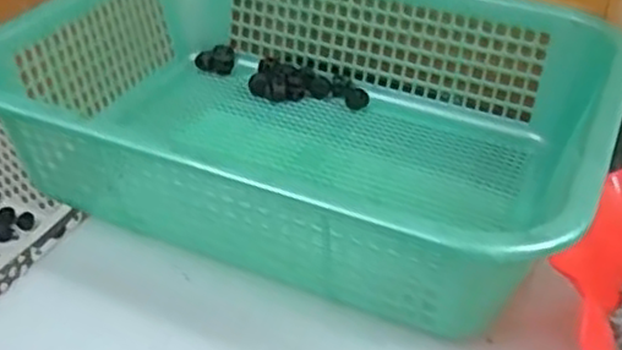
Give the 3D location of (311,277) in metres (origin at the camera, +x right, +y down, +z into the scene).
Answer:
(0.000, 0.058, 0.456)

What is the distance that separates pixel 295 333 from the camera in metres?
0.456

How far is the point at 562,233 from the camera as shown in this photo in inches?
14.70

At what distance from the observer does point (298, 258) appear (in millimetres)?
454

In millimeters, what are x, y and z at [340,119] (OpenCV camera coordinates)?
(24, -44, 628)

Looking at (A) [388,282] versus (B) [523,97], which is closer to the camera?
(A) [388,282]

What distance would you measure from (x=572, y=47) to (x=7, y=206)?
596mm

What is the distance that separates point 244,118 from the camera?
61.5 cm

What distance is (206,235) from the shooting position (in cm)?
49.3

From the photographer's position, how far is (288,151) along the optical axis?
0.584 m

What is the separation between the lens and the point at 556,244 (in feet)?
1.218

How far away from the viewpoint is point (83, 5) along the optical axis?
59.0 cm

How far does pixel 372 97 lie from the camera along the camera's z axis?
25.46 inches

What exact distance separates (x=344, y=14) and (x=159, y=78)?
0.533ft

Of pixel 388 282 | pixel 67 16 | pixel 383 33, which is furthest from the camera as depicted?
pixel 383 33

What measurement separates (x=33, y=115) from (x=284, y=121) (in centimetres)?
21.2

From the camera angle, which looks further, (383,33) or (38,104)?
(383,33)

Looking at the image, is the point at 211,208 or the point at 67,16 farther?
the point at 67,16

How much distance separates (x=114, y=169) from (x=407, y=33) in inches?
10.61

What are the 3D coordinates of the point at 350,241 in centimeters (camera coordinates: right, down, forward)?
(2.1, 3.5, 41.9)

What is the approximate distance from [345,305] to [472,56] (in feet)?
0.829

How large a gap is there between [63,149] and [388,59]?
0.909 feet

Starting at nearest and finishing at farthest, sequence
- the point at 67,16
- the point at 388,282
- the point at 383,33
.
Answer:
the point at 388,282 → the point at 67,16 → the point at 383,33
